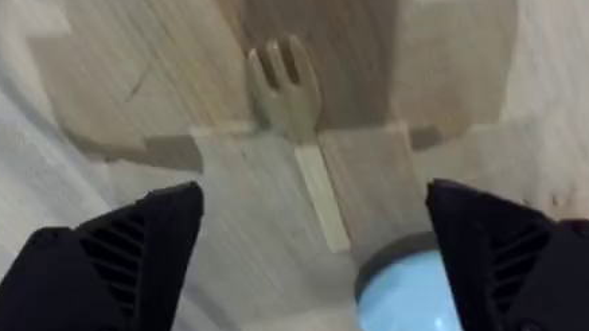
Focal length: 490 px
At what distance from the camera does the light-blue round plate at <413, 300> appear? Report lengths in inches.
10.6 inches
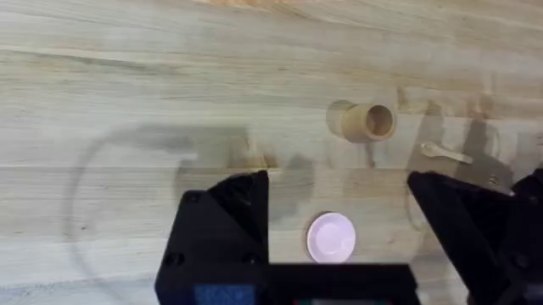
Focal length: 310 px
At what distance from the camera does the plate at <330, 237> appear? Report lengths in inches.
18.5 inches
